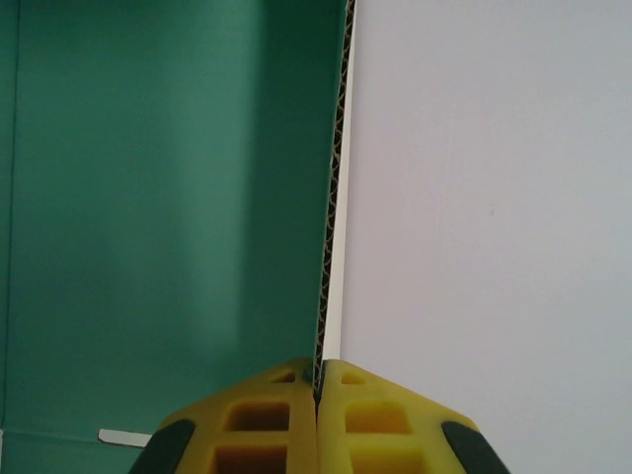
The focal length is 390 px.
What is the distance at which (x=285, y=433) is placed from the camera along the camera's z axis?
6.1 cm

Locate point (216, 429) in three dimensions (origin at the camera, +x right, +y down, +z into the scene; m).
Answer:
(-0.016, 0.031, 0.062)

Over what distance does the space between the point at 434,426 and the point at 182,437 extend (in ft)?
0.132

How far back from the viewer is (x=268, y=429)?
0.235 ft

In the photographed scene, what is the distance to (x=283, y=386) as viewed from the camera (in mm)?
77

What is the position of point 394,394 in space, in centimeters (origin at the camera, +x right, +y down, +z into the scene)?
(1.4, 3.0, 7.2)

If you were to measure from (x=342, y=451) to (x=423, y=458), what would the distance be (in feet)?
0.040

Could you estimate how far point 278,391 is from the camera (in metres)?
0.075

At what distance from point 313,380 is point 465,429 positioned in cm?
3.0

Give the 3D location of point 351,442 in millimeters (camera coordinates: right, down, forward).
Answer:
(5, 31, 58)

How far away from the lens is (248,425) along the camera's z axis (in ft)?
0.235

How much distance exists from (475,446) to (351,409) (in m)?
0.023

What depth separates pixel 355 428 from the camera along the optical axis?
0.072m

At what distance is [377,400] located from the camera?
0.235 feet

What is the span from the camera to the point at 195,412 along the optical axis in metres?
0.067

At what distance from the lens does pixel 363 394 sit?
2.87 inches
